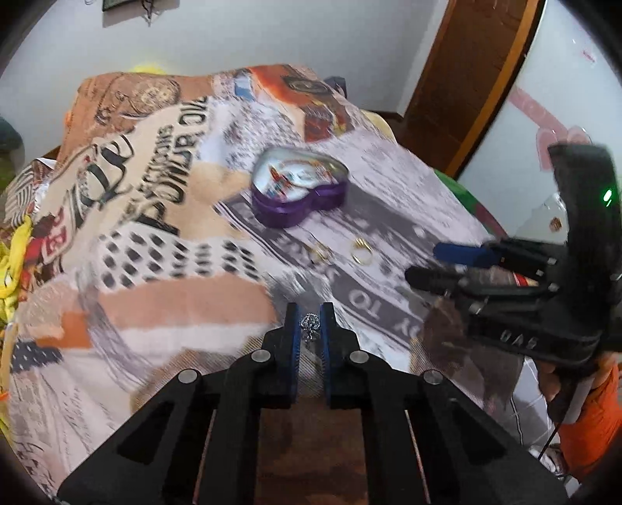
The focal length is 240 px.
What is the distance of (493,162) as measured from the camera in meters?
0.883

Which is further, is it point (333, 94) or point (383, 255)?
point (333, 94)

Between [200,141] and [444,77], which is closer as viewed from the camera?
[200,141]

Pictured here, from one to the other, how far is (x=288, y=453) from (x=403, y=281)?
0.514 feet

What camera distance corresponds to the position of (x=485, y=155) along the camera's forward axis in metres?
0.908

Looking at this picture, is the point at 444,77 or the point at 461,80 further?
the point at 444,77

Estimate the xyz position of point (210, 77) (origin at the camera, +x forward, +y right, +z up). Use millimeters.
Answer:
(583, -334, 570)

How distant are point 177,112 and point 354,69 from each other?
5.498 ft

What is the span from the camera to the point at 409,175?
12.10 inches

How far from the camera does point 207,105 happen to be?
0.298 meters

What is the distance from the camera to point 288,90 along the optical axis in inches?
21.55

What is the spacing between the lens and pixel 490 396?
120 millimetres

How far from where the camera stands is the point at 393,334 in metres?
0.155

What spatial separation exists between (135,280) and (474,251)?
25.2 centimetres

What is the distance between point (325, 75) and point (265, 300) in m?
1.744

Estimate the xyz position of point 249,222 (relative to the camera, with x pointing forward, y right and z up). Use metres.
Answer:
(0.217, -0.058, 0.026)

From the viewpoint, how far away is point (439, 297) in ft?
0.586

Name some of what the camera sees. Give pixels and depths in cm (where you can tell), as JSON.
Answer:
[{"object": "wooden door", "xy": [466, 78], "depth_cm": 117.6}, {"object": "gold ring", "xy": [361, 250]}, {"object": "purple heart-shaped tin", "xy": [299, 192], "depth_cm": 21.9}]
